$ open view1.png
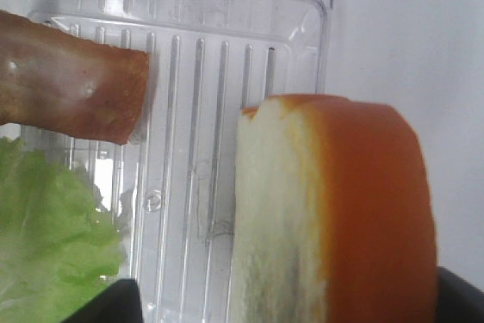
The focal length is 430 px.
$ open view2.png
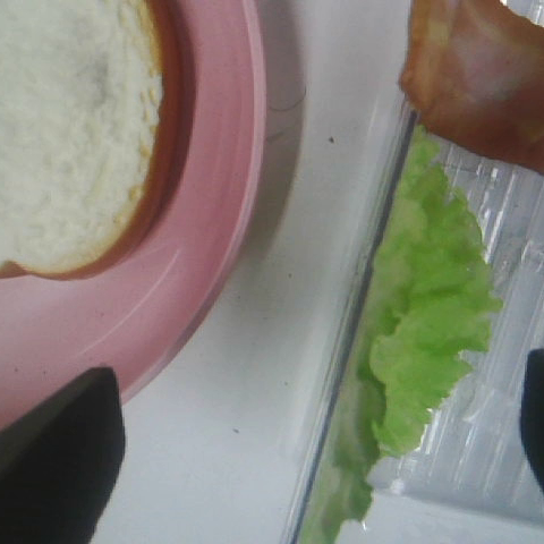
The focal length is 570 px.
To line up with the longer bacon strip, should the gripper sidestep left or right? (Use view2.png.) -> Right
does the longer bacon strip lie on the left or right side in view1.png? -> Left
